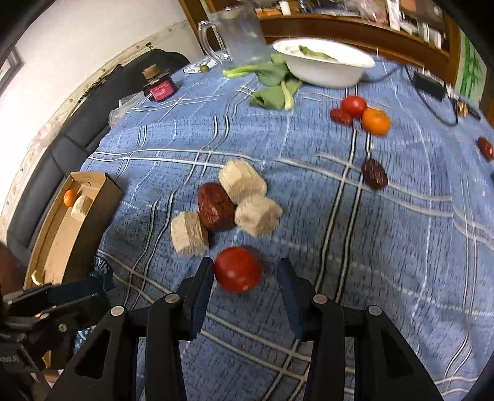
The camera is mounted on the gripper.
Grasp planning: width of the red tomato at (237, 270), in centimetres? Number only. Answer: 2.8
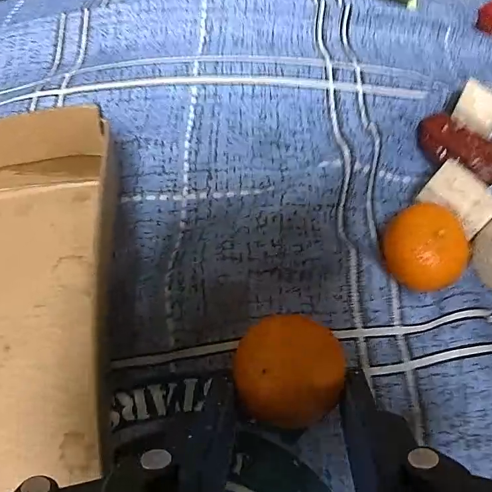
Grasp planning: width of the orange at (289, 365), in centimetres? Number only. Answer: 3.2
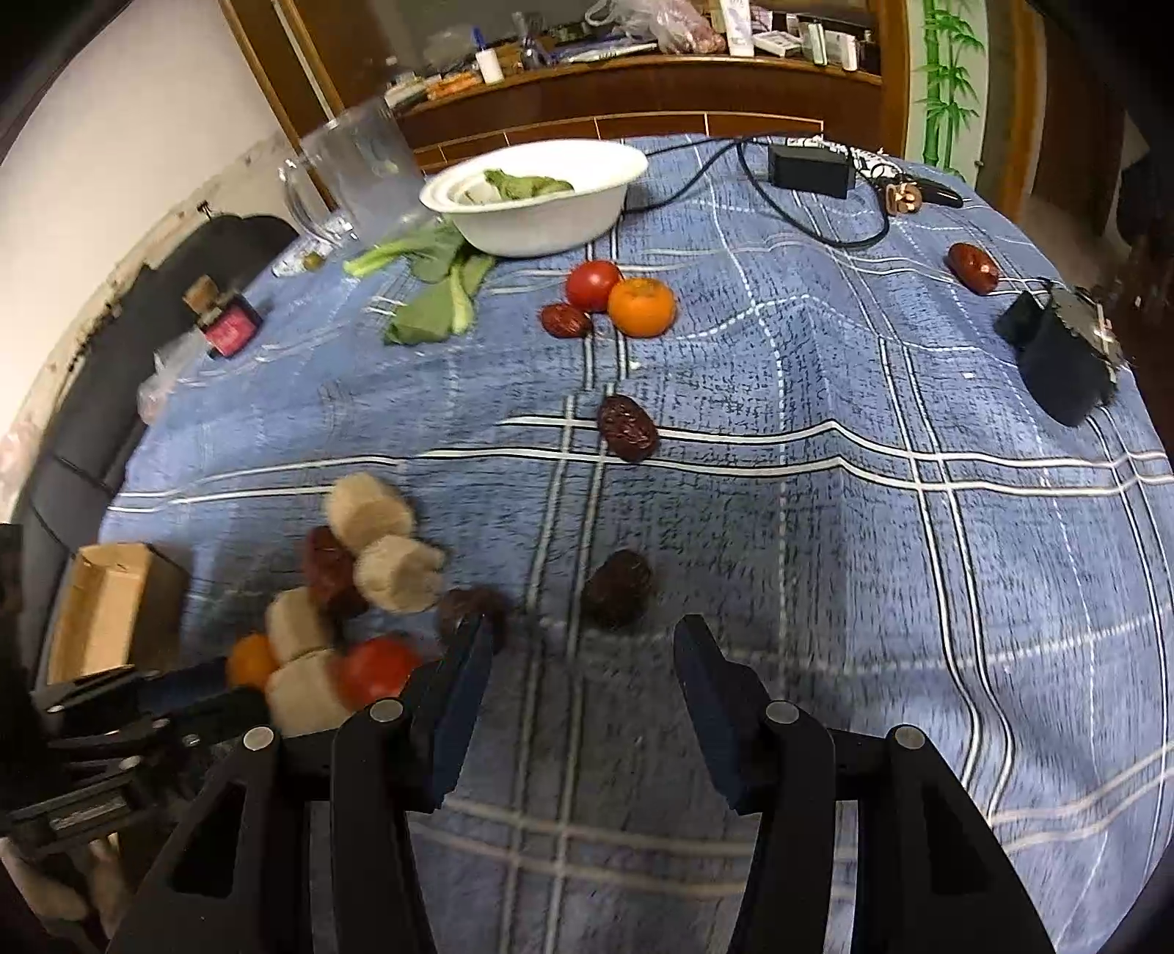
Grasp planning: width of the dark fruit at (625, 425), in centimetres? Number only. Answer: 1.9
